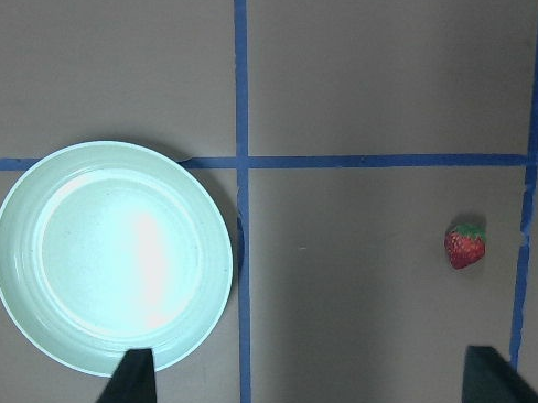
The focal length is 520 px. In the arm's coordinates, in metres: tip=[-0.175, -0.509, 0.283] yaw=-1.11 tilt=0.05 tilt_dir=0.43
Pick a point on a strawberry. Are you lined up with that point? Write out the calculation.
Strawberry: at (464, 242)
Where the gripper would land: (291, 231)
Offset right in the image ≈ 0.135 m
Offset up in the image ≈ -0.007 m
Image right, in the arm's axes = (cos(yaw), sin(yaw)) = (cos(-1.11), sin(-1.11)) = (0.445, -0.896)
Image up, in the arm's axes = (-sin(yaw), cos(yaw)) = (0.896, 0.445)
Move = offset right · image right + offset up · image up = 0.135 · (0.445, -0.896) + (-0.007) · (0.896, 0.445) = (0.054, -0.124) m
Target = tip + move = (-0.175, -0.509) + (0.054, -0.124) = (-0.121, -0.633) m
Distance to move = √(0.054² + (-0.124)²) = 0.135 m
Lined up (within 0.02 m)? 0.135 ≥ 0.02, so no
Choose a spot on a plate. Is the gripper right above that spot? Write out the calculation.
Plate: at (111, 253)
Where the gripper would land: (291, 231)
Offset right in the image ≈ -0.152 m
Offset up in the image ≈ -0.017 m
Image right, in the arm's axes = (cos(yaw), sin(yaw)) = (cos(-1.11), sin(-1.11)) = (0.445, -0.896)
Image up, in the arm's axes = (-sin(yaw), cos(yaw)) = (0.896, 0.445)
Move = offset right · image right + offset up · image up = -0.152 · (0.445, -0.896) + (-0.017) · (0.896, 0.445) = (-0.083, 0.129) m
Target = tip + move = (-0.175, -0.509) + (-0.083, 0.129) = (-0.258, -0.380) m
Distance to move = √((-0.083)² + 0.129²) = 0.153 m
Lined up (within 0.02 m)? 0.153 ≥ 0.02, so no
